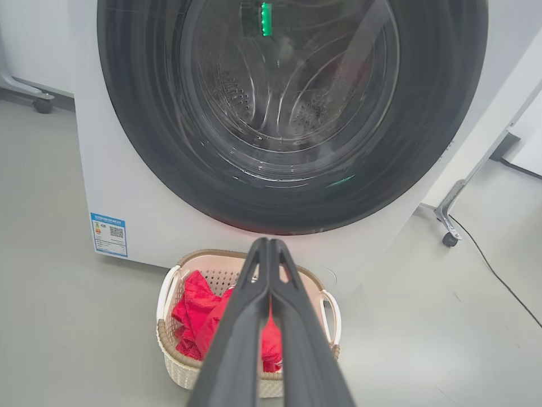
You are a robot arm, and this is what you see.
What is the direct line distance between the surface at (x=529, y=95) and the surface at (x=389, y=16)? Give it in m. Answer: Straight line: 0.906 m.
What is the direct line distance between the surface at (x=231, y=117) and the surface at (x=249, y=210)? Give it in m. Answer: Straight line: 0.150 m.
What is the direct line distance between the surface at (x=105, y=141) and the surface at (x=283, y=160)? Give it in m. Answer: Straight line: 0.281 m.
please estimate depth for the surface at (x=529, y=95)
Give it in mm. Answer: That's 896 mm.
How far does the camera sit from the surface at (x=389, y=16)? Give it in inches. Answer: Depth: 13.4 in.
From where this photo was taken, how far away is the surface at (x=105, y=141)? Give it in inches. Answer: It's roughly 16.6 in from the lens.
